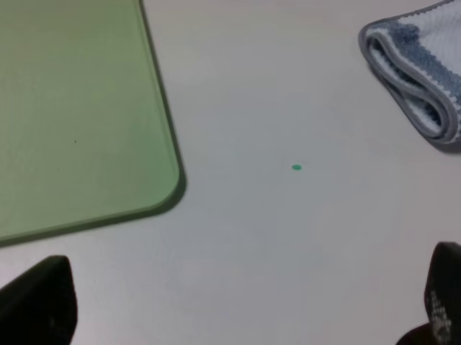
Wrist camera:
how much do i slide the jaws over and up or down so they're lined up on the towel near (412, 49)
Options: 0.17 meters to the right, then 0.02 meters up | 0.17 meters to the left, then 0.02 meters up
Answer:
0.17 meters to the right, then 0.02 meters up
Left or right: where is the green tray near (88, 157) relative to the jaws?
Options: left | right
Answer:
left
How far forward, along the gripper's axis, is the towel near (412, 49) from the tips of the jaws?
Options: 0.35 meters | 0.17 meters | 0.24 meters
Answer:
0.35 meters
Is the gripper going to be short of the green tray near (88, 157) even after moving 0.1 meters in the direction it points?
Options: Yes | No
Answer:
Yes
